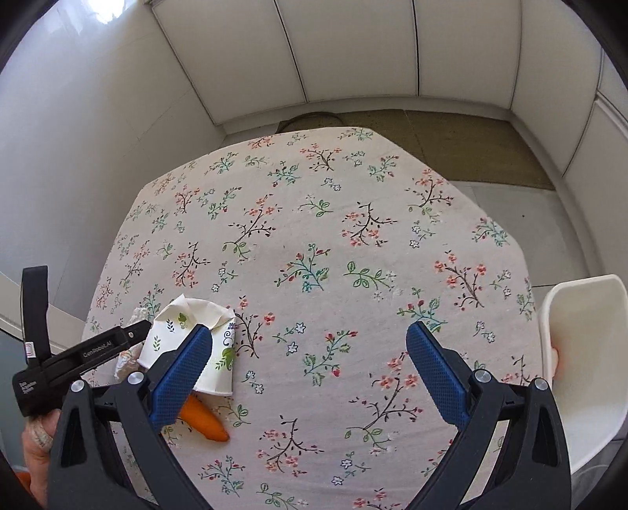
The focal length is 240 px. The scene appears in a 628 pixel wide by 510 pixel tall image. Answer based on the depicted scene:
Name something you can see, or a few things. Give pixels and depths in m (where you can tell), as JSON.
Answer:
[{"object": "cup", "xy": [168, 339], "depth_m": 0.173}, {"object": "white bin", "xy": [580, 353]}]

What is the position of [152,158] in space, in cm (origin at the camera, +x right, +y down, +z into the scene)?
(-46.3, -30.0, 56.1)

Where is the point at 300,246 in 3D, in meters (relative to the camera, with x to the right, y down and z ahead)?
(-0.009, -0.013, 0.234)

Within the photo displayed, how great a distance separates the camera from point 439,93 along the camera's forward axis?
60.8 cm

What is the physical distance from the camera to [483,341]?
0.153m

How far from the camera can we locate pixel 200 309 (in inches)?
7.90

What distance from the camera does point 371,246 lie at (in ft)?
0.721

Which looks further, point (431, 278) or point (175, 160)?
point (175, 160)

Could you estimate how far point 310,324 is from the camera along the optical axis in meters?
0.199

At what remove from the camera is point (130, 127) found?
1.501 feet

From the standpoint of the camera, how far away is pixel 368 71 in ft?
1.951

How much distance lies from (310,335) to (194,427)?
13.6 cm

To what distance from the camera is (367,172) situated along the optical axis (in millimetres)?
263

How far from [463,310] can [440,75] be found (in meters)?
0.817

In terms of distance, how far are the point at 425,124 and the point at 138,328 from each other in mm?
928

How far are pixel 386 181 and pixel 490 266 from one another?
0.147 metres

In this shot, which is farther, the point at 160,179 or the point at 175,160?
the point at 175,160

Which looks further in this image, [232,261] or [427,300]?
[232,261]
